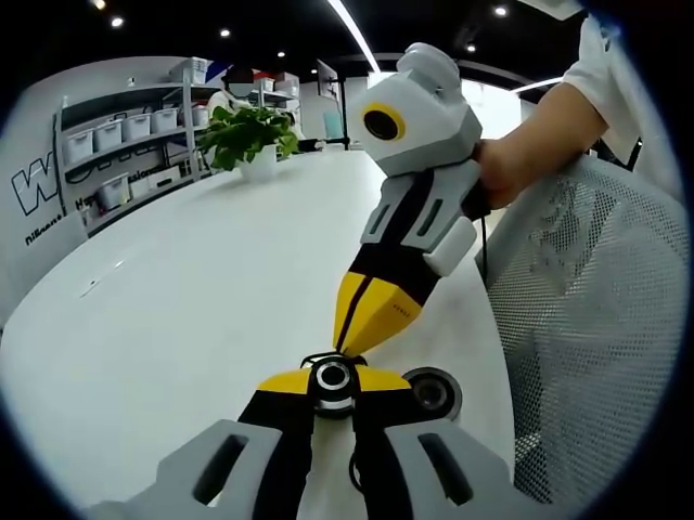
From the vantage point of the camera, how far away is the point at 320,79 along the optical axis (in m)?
1.49

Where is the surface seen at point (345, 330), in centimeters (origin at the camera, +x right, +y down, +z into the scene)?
(0.2, 4.0, 13.5)

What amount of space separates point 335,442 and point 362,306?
0.08 m

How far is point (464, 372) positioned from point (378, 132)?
0.568 feet

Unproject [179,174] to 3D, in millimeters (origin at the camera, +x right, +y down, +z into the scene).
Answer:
(-1839, -1012, 1977)

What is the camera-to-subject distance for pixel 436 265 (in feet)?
0.36

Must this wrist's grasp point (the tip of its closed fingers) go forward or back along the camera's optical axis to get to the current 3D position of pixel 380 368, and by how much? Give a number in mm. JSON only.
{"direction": "forward", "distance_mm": 30}

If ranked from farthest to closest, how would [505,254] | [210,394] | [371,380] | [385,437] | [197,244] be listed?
[197,244]
[505,254]
[210,394]
[371,380]
[385,437]

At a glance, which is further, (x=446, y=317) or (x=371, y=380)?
(x=446, y=317)

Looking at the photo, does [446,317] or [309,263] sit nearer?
[446,317]

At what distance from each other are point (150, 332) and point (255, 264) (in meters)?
0.15

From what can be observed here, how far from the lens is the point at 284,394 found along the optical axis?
0.259ft

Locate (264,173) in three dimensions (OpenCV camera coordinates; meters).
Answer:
(-0.276, -0.320, 0.736)

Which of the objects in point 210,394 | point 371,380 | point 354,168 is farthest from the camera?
point 354,168

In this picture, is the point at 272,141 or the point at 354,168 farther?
the point at 354,168

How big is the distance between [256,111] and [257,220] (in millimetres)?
530

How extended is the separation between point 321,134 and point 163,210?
538.0 cm

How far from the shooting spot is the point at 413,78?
9.3 cm

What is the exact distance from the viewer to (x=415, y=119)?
10.6 centimetres

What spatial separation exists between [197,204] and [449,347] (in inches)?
27.44

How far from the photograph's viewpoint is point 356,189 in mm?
564

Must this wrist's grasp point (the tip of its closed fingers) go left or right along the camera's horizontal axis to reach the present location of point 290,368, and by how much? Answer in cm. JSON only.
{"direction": "left", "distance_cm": 4.0}

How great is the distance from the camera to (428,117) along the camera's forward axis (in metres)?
0.10

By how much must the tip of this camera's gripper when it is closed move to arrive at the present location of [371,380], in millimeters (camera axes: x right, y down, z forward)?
(10, -6, -22)

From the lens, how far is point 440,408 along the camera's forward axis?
3.87 inches

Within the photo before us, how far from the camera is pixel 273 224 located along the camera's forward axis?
375 millimetres

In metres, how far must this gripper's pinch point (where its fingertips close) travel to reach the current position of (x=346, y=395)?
0.02
